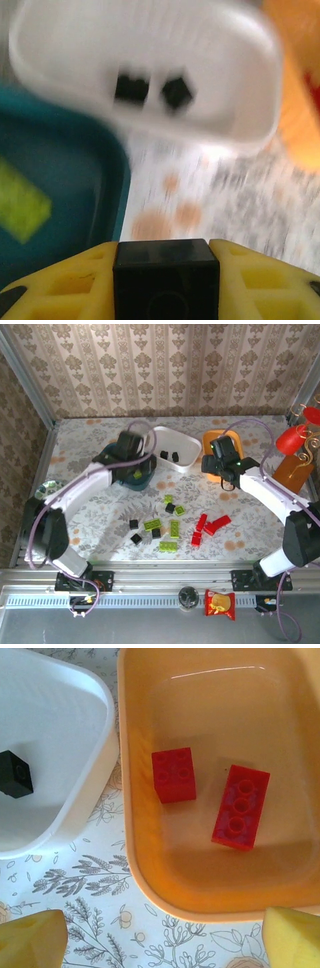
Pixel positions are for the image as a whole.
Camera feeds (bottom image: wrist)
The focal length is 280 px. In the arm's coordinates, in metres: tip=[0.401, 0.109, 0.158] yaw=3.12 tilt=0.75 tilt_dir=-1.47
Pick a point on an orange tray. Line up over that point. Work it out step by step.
Orange tray: pixel (216, 913)
Spot straight below the gripper: (178, 914)
Gap right in the image ~ 0.022 m
Gap up in the image ~ -0.001 m
Image right, in the arm's axes = (cos(yaw), sin(yaw)) = (cos(3.12), sin(3.12)) = (-1.000, 0.022)
Image up, in the arm's axes = (-sin(yaw), cos(yaw)) = (-0.022, -1.000)
Move = gap right * image right + gap up * image up = 0.022 * (-1.000, 0.022) + (-0.001) * (-0.022, -1.000) = (-0.022, 0.001) m
New position = tip + move = (0.401, 0.109) + (-0.022, 0.001) = (0.379, 0.110) m
Distance to move = sqrt((-0.022)**2 + 0.001**2) = 0.022 m
Lined up to begin with (within 0.02 m)? 0.022 >= 0.02, so no
